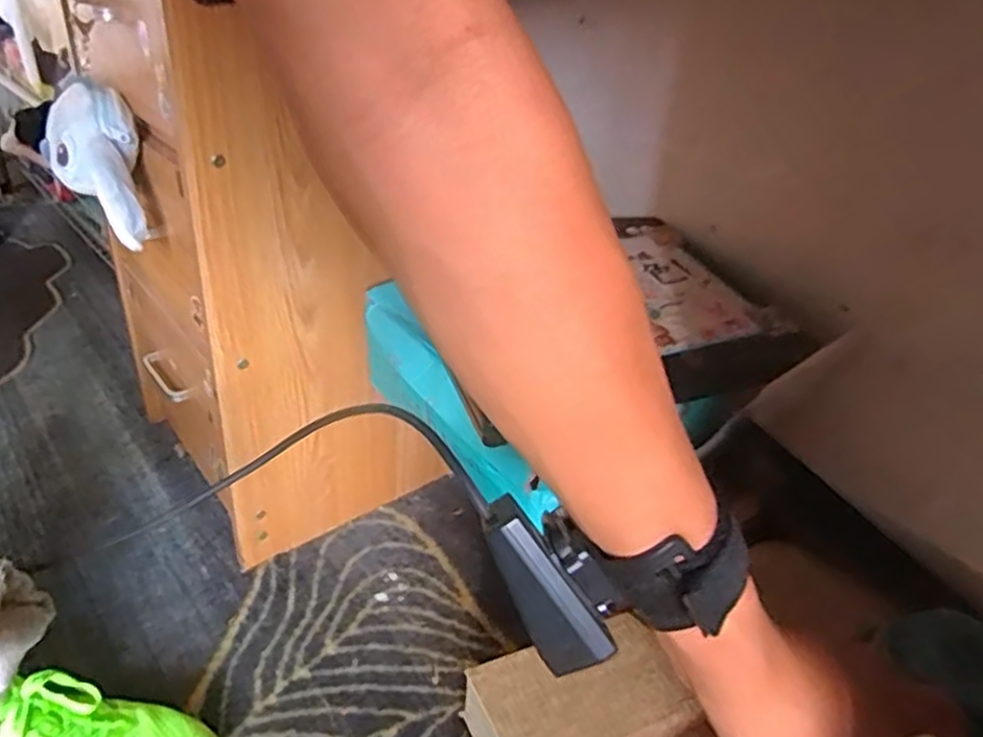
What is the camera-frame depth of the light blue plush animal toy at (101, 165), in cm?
61.8
